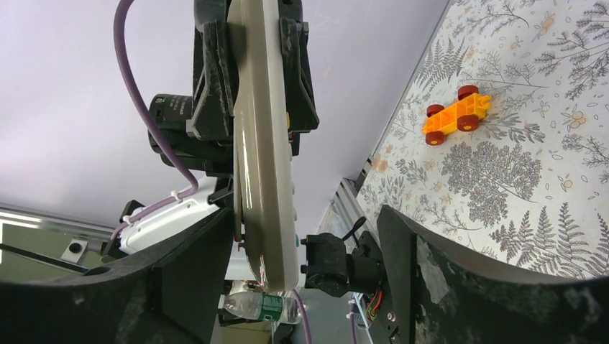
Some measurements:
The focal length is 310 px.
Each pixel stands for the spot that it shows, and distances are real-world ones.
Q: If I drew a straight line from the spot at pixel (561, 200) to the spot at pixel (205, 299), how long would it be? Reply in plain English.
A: Measured point to point, the spot at pixel (561, 200) and the spot at pixel (205, 299) are 351 mm apart.
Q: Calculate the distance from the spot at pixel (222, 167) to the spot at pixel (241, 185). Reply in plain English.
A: The spot at pixel (222, 167) and the spot at pixel (241, 185) are 180 mm apart.
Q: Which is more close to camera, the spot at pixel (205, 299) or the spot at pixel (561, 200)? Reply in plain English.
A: Of the two, the spot at pixel (205, 299) and the spot at pixel (561, 200), the one nearest the camera is the spot at pixel (205, 299).
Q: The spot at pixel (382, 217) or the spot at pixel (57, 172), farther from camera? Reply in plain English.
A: When the spot at pixel (382, 217) and the spot at pixel (57, 172) are compared by camera distance, the farther is the spot at pixel (57, 172).
